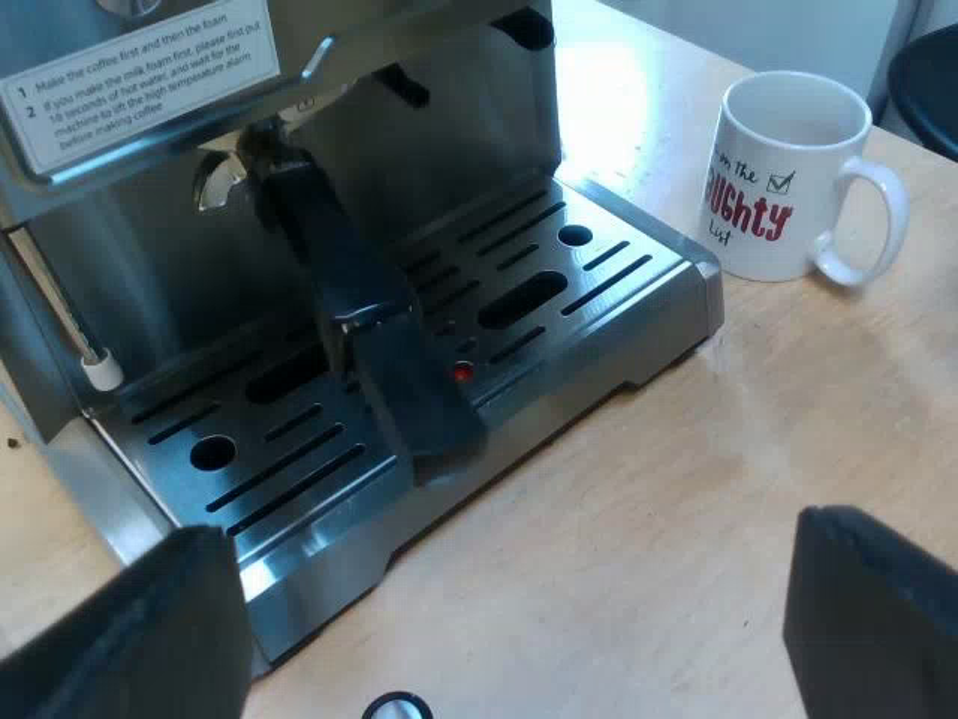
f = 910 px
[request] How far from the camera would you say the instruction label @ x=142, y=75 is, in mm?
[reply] 222
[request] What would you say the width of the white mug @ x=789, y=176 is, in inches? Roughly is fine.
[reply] 4
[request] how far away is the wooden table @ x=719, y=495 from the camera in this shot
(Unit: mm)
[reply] 443
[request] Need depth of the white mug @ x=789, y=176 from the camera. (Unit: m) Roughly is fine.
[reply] 0.49
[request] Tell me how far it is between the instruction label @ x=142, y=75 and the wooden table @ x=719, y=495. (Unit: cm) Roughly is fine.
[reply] 32
